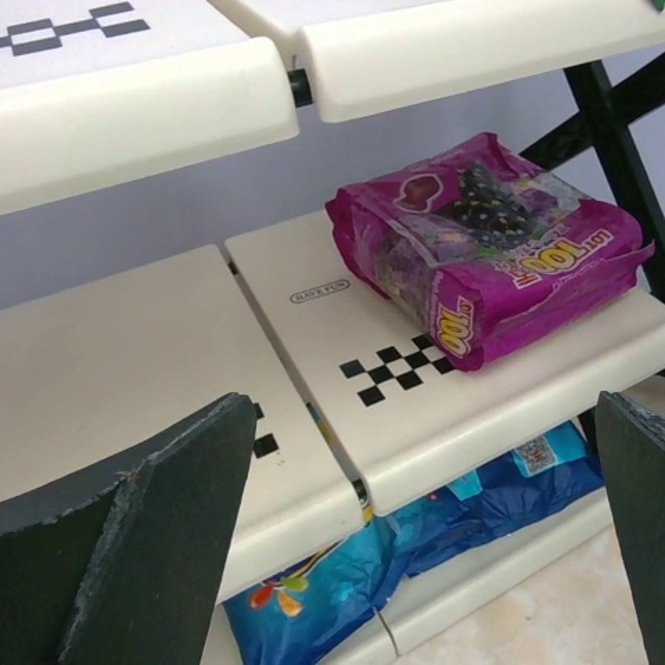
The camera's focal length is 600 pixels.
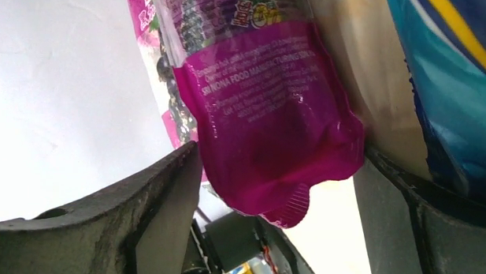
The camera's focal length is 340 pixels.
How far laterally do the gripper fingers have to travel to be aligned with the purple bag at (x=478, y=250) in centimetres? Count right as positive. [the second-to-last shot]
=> +3.1
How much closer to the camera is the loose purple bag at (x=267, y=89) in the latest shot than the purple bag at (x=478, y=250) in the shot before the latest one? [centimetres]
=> 22.8
